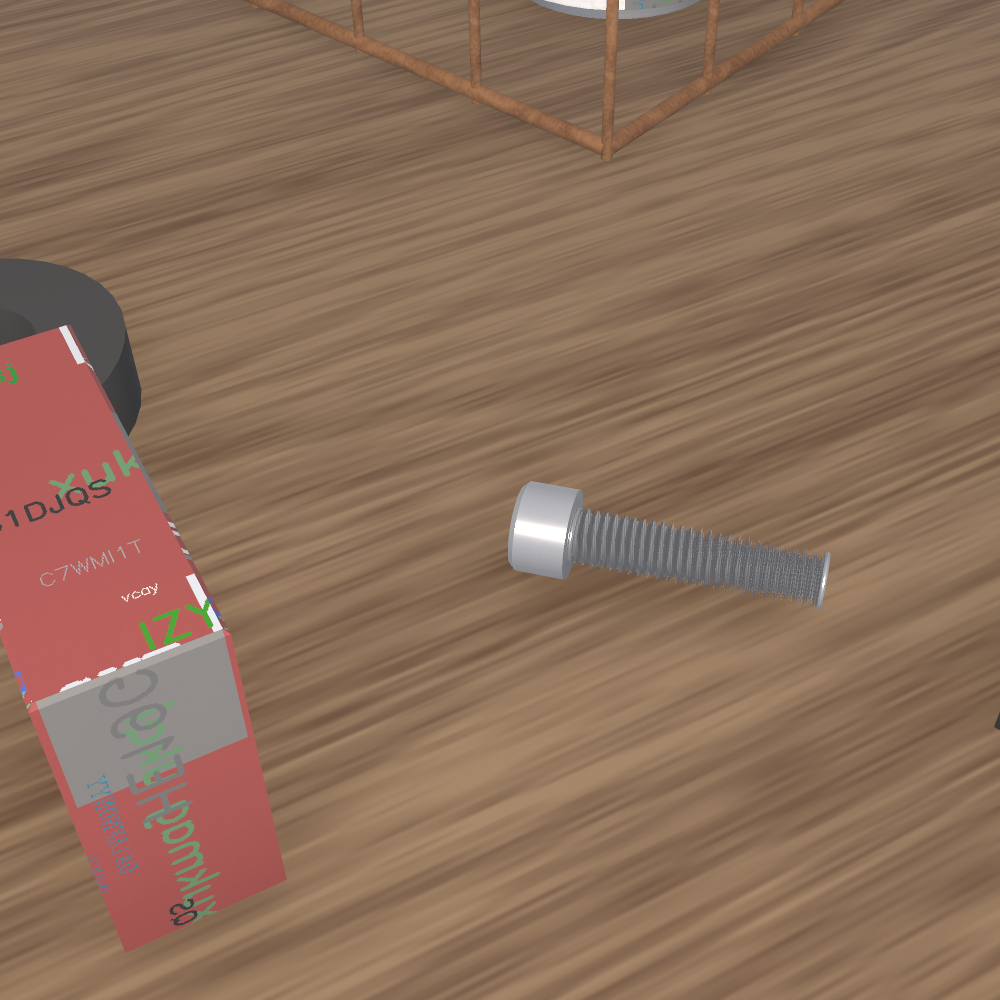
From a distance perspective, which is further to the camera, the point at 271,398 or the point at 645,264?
the point at 645,264

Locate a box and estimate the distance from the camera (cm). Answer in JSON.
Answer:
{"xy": [123, 656], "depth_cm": 19.9}

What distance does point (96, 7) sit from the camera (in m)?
0.485

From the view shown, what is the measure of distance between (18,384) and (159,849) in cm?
8.0

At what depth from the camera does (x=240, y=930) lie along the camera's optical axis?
9.55 inches

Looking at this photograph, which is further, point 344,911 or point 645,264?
point 645,264

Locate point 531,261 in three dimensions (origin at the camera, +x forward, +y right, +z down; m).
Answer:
(0.378, 0.008, -0.062)

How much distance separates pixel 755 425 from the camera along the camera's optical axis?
0.331 m

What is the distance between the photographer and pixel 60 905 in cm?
24.6

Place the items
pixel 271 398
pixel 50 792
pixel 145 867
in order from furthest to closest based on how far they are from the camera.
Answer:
pixel 271 398
pixel 50 792
pixel 145 867

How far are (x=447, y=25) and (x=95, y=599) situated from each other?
31.8cm

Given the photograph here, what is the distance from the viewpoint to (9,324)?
0.338m

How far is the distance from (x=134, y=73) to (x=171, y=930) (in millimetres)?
301

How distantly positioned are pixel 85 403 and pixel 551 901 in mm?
114

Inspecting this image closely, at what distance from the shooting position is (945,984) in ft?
0.767

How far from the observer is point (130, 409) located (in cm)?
33.1

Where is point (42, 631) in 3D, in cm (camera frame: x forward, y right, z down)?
(20.2, -6.4, 1.8)

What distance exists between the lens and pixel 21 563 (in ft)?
0.695
